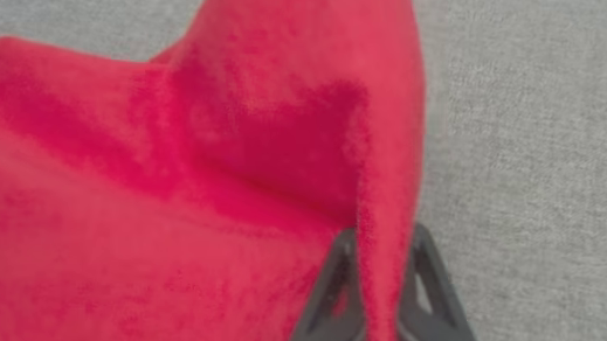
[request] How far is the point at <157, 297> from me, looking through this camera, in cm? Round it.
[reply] It's about 12 cm away.
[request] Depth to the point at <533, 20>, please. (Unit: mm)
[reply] Depth: 199 mm.
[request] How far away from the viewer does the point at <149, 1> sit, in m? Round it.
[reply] Roughly 0.22 m.
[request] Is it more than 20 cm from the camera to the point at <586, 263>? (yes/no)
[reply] No
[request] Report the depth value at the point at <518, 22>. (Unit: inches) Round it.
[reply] That's 8 in.
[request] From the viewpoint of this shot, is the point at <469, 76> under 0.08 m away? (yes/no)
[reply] No
